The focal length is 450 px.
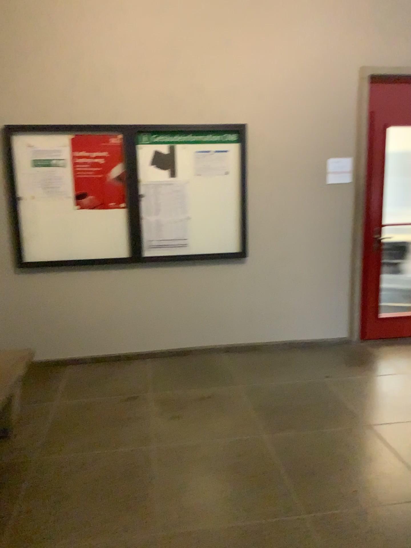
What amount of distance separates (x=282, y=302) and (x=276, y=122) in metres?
1.58

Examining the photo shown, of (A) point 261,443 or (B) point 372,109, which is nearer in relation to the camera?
(A) point 261,443

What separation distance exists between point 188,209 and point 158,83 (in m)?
1.04

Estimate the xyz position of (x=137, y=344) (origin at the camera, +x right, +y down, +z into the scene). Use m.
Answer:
(-0.60, 0.68, 4.02)

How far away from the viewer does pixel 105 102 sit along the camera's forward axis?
364 centimetres

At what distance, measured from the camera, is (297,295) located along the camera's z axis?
4.14m

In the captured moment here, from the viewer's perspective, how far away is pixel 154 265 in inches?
154

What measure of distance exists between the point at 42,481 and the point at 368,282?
3.15 meters

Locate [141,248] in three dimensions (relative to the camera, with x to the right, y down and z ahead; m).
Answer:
(-0.54, -0.17, 3.88)

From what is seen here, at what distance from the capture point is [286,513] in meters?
2.08

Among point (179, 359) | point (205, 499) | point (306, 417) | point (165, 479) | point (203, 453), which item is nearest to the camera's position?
point (205, 499)

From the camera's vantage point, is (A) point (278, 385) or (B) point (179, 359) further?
(B) point (179, 359)

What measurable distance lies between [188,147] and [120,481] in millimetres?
2573

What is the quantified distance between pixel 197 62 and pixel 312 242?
1.81 metres

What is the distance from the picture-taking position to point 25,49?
350 centimetres

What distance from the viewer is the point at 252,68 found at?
373cm

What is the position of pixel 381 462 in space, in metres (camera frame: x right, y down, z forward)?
(0.94, 1.04, 2.42)

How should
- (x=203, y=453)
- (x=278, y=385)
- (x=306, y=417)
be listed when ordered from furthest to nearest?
(x=278, y=385) > (x=306, y=417) > (x=203, y=453)

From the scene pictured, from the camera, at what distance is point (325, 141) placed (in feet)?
12.9

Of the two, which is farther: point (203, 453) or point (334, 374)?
point (334, 374)

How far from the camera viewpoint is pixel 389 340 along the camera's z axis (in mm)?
4277

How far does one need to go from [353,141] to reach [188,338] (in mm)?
2257

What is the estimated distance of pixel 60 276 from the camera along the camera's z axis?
3.84m
